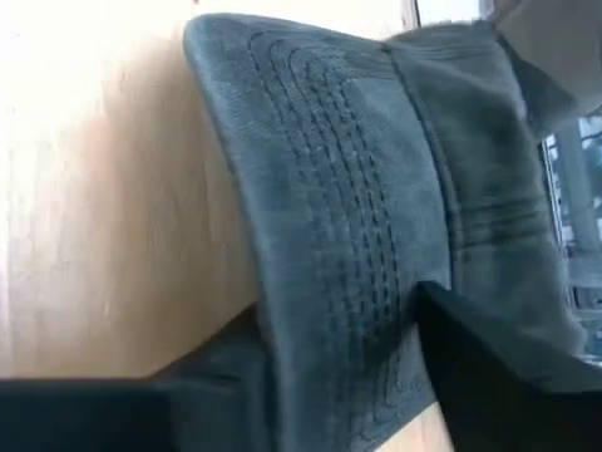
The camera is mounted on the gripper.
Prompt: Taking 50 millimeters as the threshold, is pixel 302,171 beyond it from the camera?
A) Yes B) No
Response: A

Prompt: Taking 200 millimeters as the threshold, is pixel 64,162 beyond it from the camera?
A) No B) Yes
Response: A

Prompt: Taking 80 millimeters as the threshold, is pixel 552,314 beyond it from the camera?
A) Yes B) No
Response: A

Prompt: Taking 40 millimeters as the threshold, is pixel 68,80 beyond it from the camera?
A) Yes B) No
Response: A

